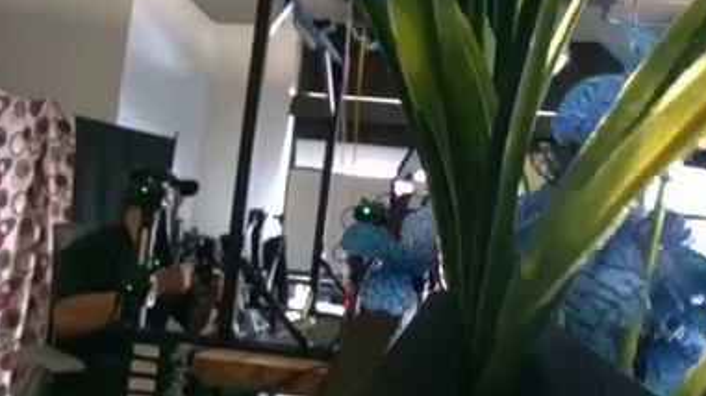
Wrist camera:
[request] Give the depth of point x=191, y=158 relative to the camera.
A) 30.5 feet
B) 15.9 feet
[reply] B)
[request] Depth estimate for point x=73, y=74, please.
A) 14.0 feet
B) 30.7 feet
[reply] A)
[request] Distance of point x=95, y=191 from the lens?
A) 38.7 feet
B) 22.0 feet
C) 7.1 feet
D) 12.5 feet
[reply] D)
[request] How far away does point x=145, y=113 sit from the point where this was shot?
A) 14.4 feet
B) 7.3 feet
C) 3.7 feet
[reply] A)
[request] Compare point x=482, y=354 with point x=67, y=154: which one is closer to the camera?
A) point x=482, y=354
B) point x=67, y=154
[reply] A)
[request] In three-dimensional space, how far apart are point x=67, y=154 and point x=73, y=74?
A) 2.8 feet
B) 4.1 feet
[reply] A)
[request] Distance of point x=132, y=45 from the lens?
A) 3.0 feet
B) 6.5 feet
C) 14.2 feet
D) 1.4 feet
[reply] C)
